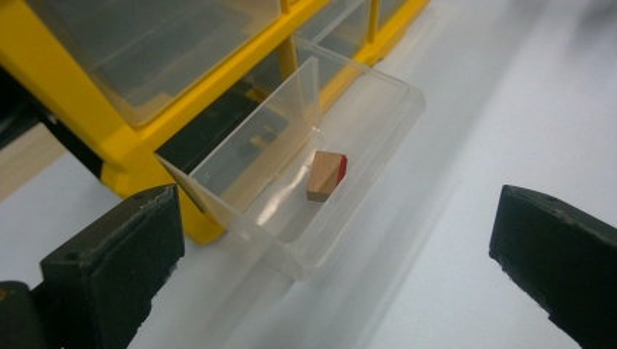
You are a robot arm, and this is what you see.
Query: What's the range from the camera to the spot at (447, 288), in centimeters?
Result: 22.0
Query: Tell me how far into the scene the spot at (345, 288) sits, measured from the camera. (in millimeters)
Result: 225
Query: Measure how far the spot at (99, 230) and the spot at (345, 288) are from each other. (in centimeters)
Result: 18.9
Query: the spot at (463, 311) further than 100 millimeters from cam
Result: Yes
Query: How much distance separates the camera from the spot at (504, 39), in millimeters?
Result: 356
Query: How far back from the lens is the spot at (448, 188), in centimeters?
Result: 26.1
